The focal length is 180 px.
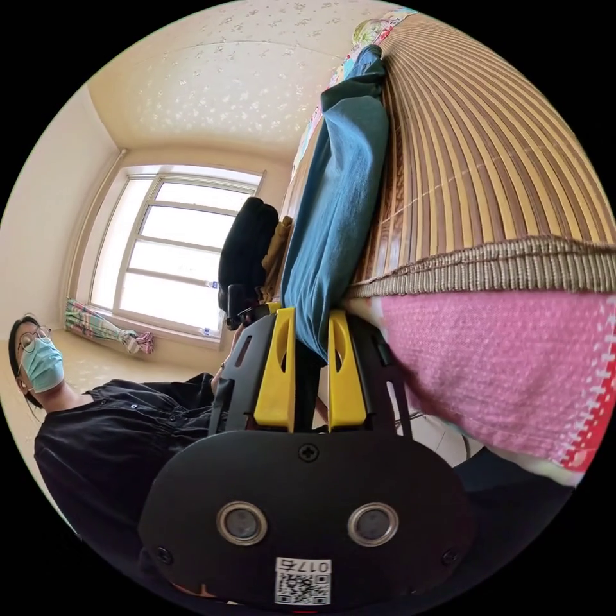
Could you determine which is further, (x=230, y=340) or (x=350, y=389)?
(x=230, y=340)

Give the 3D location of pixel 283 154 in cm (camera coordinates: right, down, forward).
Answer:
(-28.0, -177.8, 152.6)

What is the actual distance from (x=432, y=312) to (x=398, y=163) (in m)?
0.11

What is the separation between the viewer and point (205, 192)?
1.62m

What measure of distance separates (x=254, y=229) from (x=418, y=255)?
0.61 metres

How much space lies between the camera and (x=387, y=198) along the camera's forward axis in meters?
0.11

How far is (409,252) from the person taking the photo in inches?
3.23

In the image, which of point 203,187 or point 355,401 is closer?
point 355,401

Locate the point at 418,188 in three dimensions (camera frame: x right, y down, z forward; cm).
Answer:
(6.2, -7.1, 7.6)

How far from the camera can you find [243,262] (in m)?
0.58

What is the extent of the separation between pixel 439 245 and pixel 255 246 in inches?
23.89

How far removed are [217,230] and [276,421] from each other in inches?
83.96

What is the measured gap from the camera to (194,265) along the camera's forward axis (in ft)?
5.42

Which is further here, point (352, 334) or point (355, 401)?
point (352, 334)

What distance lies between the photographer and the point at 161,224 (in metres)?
1.52

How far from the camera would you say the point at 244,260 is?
1.892 feet

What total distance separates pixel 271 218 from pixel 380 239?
587 mm

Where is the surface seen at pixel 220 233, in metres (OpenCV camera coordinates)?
(-0.956, -0.877, 1.703)

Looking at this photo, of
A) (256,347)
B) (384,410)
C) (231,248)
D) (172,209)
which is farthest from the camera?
(172,209)

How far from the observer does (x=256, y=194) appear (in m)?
1.63

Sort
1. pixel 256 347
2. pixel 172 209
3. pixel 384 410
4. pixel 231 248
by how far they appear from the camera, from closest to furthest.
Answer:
1. pixel 384 410
2. pixel 256 347
3. pixel 231 248
4. pixel 172 209

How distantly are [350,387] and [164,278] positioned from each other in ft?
7.27

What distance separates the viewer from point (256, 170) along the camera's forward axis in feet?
5.15
